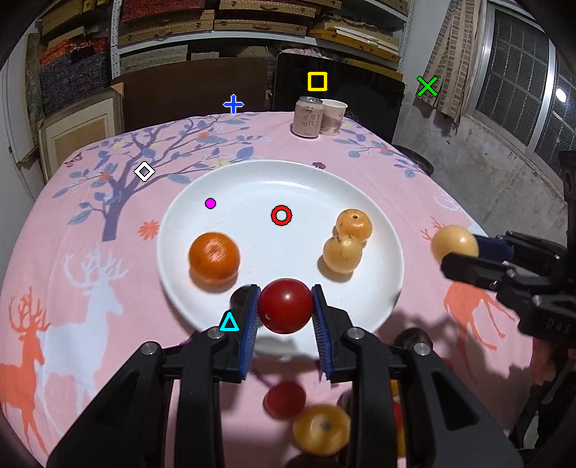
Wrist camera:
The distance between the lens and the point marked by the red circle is 272 millimeters.
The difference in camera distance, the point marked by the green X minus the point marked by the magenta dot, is 763 millimeters.
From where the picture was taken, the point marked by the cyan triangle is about 90 millimeters away.
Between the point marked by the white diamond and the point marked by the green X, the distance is 1693 millimeters.
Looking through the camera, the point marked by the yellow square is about 1058 millimeters away.
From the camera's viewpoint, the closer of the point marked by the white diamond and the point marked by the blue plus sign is the point marked by the white diamond.
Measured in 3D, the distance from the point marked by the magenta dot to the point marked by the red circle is 89 millimeters.
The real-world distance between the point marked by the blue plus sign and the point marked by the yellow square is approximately 511 millimeters.
